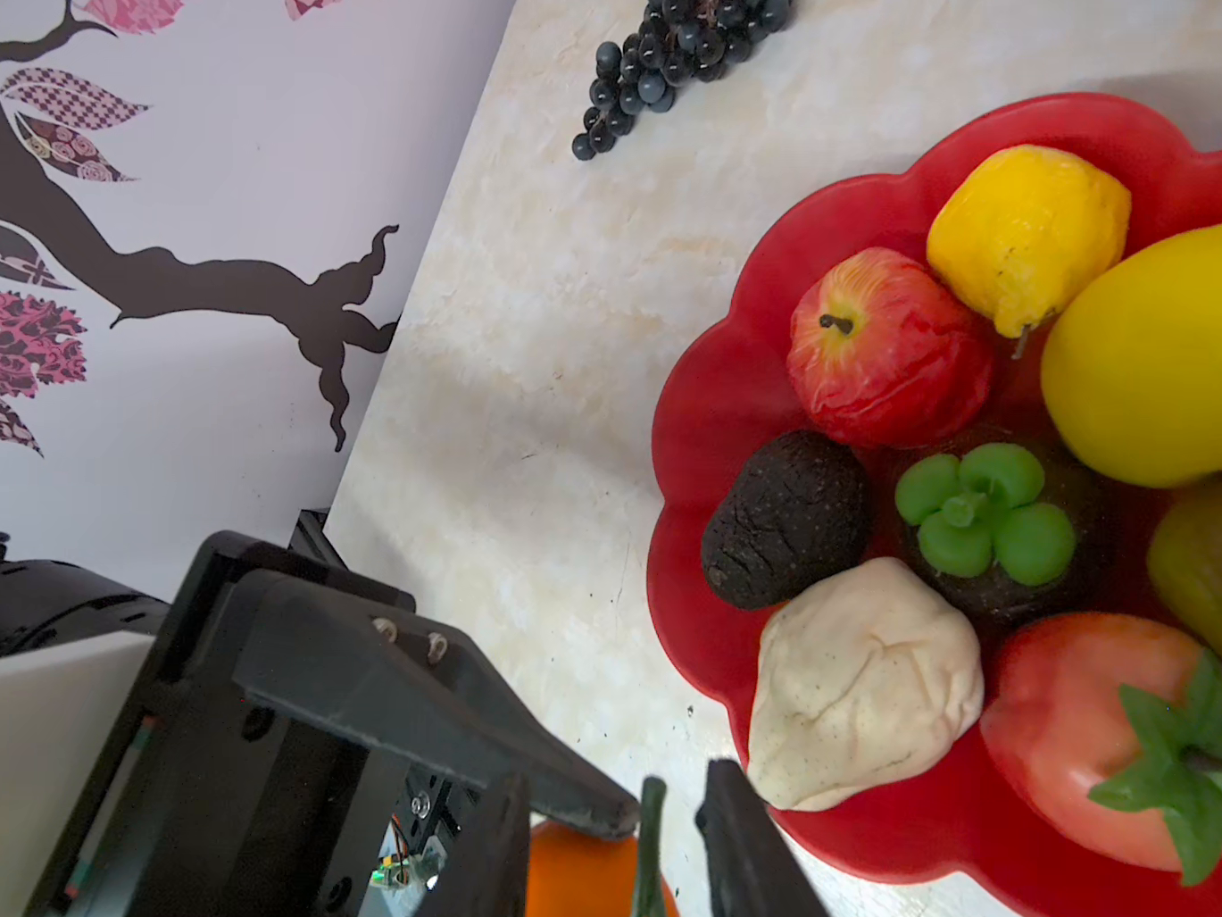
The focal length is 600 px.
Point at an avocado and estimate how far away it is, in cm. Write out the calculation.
Pixel: (788, 517)
Edge pixels: (701, 561), (866, 475)
Size in pixels = sqrt((866 - 701)^2 + (561 - 475)^2) = 186 px
Real size: about 7.2 cm
Depth = focal length * real size / size in pixels = 600 * 7.2 / 186 = 23.2 cm
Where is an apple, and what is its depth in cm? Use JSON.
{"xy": [887, 346], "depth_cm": 21.0}
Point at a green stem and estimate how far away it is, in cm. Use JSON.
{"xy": [649, 870], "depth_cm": 10.9}
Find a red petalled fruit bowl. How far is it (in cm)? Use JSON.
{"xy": [1172, 909], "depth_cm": 15.1}
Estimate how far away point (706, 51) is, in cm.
36.3
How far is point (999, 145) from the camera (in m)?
0.221
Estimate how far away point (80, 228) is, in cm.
51.1
